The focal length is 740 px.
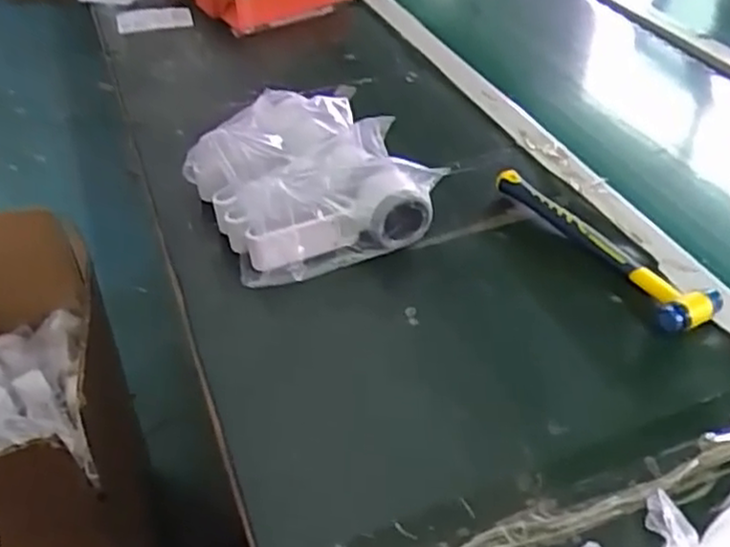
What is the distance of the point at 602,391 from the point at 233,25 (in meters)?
0.790

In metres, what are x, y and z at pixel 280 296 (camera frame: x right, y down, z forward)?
(-0.074, 0.021, 0.651)

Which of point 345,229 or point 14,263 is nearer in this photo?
point 345,229

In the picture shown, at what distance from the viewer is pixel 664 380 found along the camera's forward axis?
567mm

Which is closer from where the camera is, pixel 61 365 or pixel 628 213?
pixel 628 213

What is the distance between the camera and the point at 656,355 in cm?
58.6

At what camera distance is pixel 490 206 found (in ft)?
2.424

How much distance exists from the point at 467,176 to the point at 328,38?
424 mm

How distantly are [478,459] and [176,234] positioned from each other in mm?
350

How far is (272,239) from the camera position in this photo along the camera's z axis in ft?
2.136

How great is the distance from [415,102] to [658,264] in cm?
37.2

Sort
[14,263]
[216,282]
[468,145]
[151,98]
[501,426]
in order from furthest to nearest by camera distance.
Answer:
1. [14,263]
2. [151,98]
3. [468,145]
4. [216,282]
5. [501,426]

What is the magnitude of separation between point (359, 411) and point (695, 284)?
1.005 feet

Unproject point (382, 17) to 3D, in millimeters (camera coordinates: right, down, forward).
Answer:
(26, -393, 1131)

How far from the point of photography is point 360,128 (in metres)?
0.712

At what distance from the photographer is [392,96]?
92.3cm

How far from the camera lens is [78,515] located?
0.801 m

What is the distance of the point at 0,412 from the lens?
2.829 ft

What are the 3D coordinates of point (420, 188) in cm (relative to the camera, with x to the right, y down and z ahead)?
(5.1, -7.7, 67.3)

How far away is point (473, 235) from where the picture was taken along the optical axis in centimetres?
70.1

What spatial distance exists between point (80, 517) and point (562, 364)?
1.815 feet

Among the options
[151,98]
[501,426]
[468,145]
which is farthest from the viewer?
[151,98]

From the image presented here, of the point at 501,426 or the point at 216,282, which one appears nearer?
the point at 501,426
